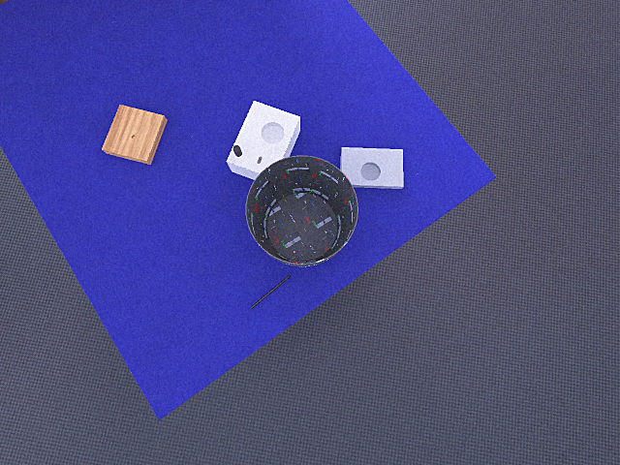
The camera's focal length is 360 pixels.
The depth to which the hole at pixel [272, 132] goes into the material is 1.3 cm.
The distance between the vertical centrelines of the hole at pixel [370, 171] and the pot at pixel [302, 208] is 15.6 cm.
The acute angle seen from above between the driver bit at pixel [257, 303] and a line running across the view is 40 degrees.
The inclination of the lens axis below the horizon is 78 degrees.
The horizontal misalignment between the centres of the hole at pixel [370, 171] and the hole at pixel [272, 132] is 18.0 cm.
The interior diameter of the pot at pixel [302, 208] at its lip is 15.8 cm.
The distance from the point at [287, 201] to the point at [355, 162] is 14.0 cm.
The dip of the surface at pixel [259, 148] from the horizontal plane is 0 degrees.
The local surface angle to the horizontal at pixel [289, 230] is 0 degrees.
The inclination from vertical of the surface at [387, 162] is 90 degrees.
